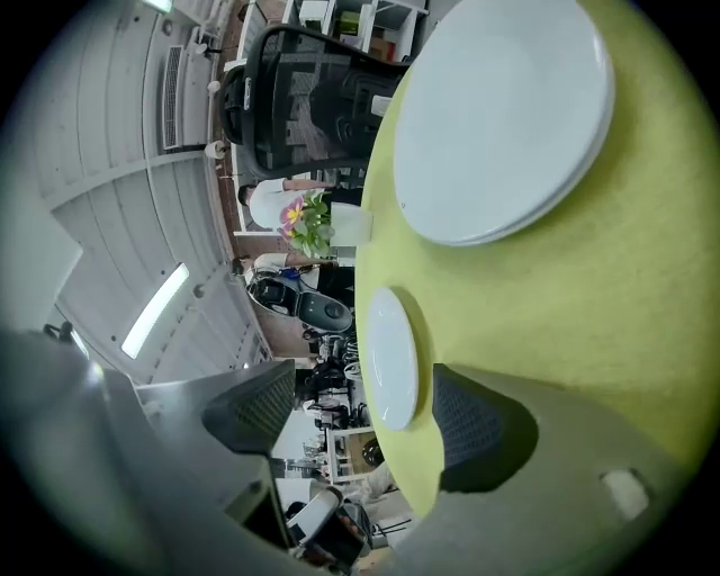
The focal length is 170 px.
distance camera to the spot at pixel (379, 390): 192 mm.
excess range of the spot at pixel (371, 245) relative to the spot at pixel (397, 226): 104 mm.
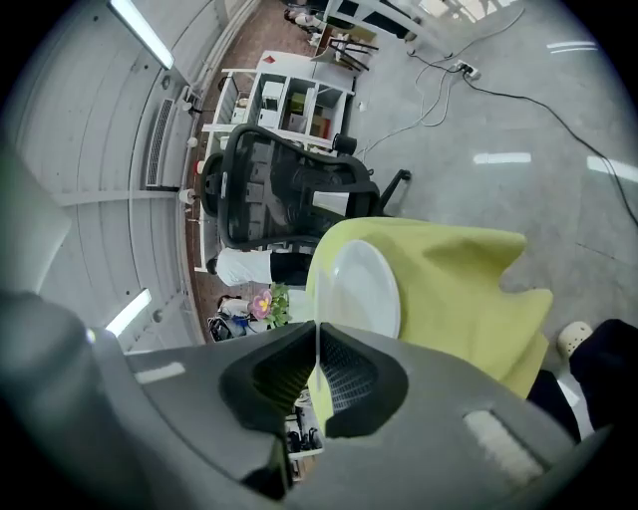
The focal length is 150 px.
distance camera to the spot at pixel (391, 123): 982 mm.
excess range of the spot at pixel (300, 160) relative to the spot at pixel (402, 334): 503 mm.
